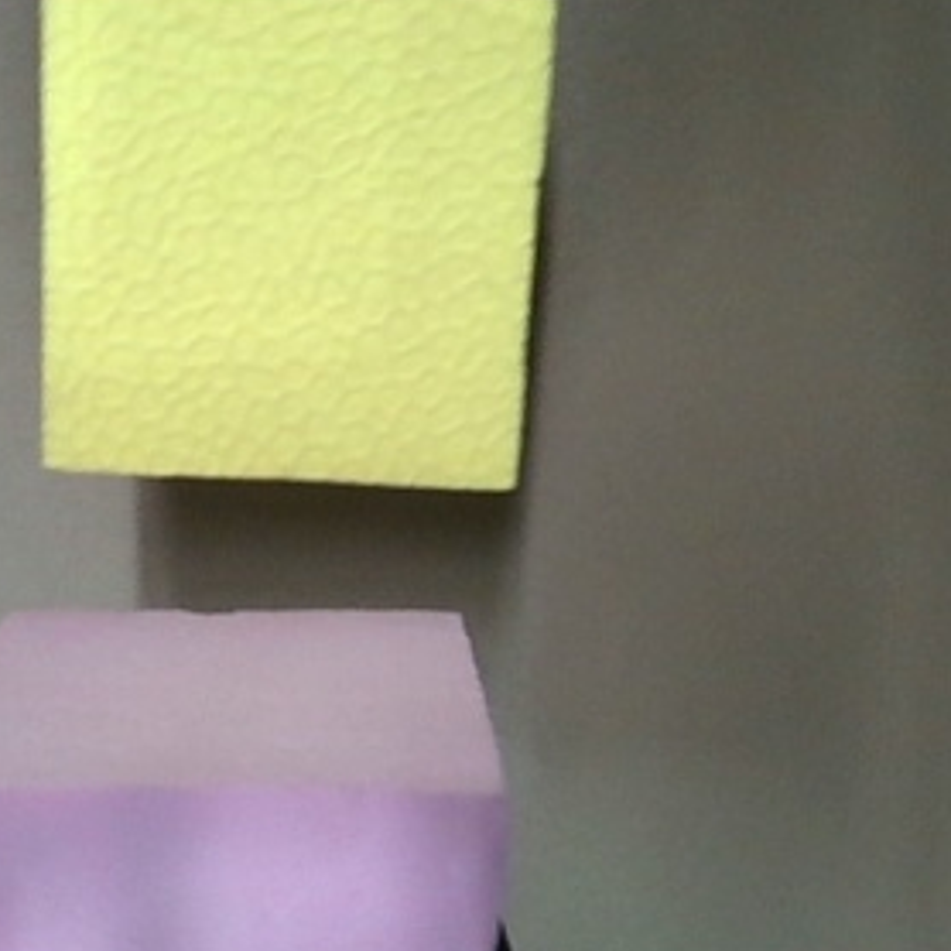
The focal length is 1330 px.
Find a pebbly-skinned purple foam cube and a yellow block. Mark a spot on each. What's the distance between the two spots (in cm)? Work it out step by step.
Pebbly-skinned purple foam cube: at (186, 860), depth ≈ 12.5 cm
Yellow block: at (292, 169), depth ≈ 15.9 cm
Gap in the image plane ≈ 7.5 cm
Depth gap = 15.9 − 12.5 = 3.4 cm
Distance = √(gap in the image plane² + depth gap²) = √(7.5² + 3.4²) = 8.2 cm
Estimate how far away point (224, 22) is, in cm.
15.4
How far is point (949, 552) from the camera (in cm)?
24.9
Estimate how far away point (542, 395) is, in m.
0.23
